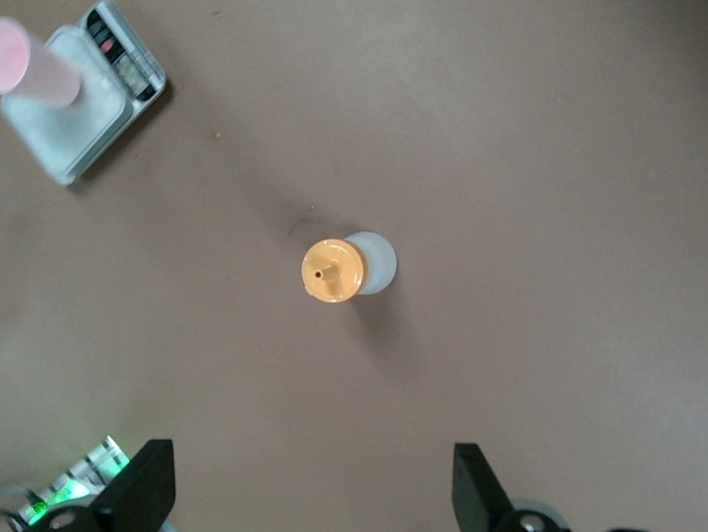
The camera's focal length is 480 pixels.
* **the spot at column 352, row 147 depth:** 0.547 metres
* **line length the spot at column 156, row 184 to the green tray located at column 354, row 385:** Not visible
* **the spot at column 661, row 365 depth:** 0.479 metres
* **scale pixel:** column 118, row 88
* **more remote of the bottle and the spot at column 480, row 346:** The spot at column 480, row 346
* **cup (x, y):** column 21, row 65
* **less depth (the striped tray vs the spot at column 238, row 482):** No striped tray visible
